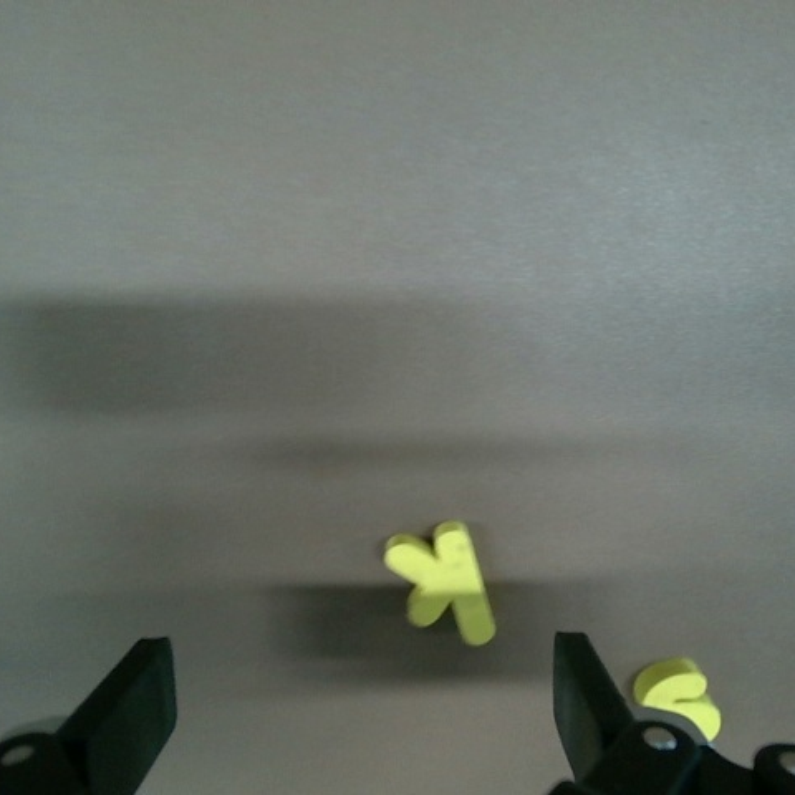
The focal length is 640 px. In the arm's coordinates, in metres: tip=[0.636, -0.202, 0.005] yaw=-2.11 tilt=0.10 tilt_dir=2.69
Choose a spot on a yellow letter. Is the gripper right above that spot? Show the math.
Yellow letter: at (444, 572)
Going straight down, the gripper lands at: (369, 621)
Offset right in the image ≈ 0.021 m
Offset up in the image ≈ 0.016 m
Image right, in the arm's axes = (cos(yaw), sin(yaw)) = (cos(-2.11), sin(-2.11)) = (-0.513, -0.858)
Image up, in the arm's axes = (-sin(yaw), cos(yaw)) = (0.858, -0.513)
Move = offset right × image right + offset up × image up = 0.021 × (-0.513, -0.858) + 0.016 × (0.858, -0.513) = (0.003, -0.026) m
Target = tip + move = (0.636, -0.202) + (0.003, -0.026) = (0.639, -0.228) m
Distance to move = √(0.003² + (-0.026)²) = 0.026 m
Lined up (within 0.02 m)? 0.026 ≥ 0.02, so no
